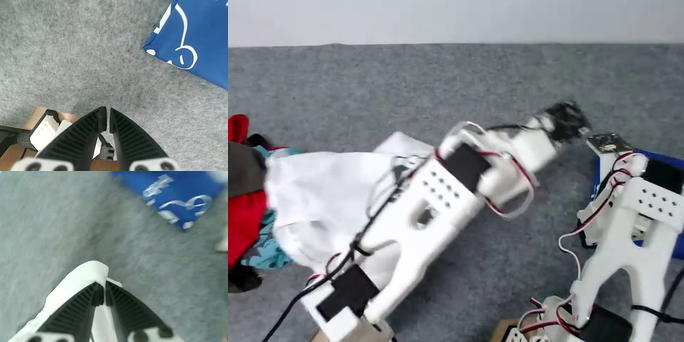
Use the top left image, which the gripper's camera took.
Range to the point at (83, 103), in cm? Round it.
22 centimetres.
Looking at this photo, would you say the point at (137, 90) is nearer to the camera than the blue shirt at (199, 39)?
No.
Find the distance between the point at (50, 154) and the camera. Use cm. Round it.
8 centimetres.
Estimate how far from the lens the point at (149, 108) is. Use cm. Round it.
22 centimetres.
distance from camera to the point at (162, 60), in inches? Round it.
7 inches.
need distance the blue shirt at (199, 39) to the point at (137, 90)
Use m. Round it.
0.09 metres.
